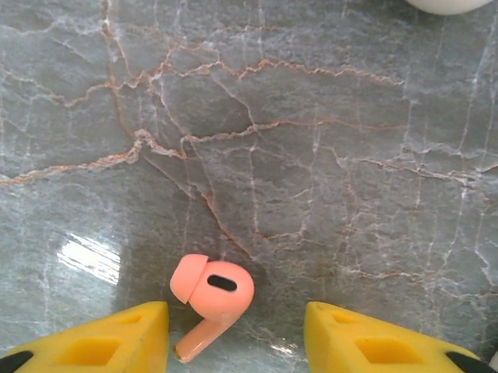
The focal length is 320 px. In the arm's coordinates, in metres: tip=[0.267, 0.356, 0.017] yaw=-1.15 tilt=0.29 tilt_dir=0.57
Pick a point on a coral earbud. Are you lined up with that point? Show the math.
Coral earbud: pixel (218, 288)
Where the gripper would land: (238, 316)
Error right in the image ≈ -0.005 m
Error up in the image ≈ 0.014 m
Image right, in the arm's axes = (cos(yaw), sin(yaw)) = (cos(-1.15), sin(-1.15)) = (0.408, -0.913)
Image up, in the arm's axes = (-sin(yaw), cos(yaw)) = (0.913, 0.408)
Move = error right × image right + error up × image up = -0.005 × (0.408, -0.913) + 0.014 × (0.913, 0.408) = (0.011, 0.010) m
New position = tip + move = (0.267, 0.356) + (0.011, 0.010) = (0.278, 0.366) m
Distance to move = √(0.011² + 0.010²) = 0.015 m
Lined up (within 0.02 m)? 0.015 < 0.02, so yes
